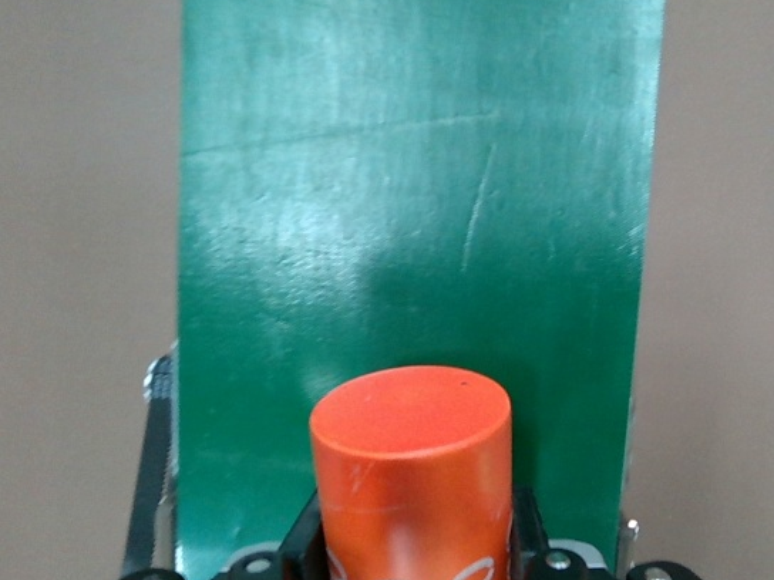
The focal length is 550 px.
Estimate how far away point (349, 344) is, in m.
0.175
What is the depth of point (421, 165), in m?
0.169
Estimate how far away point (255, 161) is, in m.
0.169
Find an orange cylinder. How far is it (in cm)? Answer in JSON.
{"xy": [413, 441], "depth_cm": 11.2}
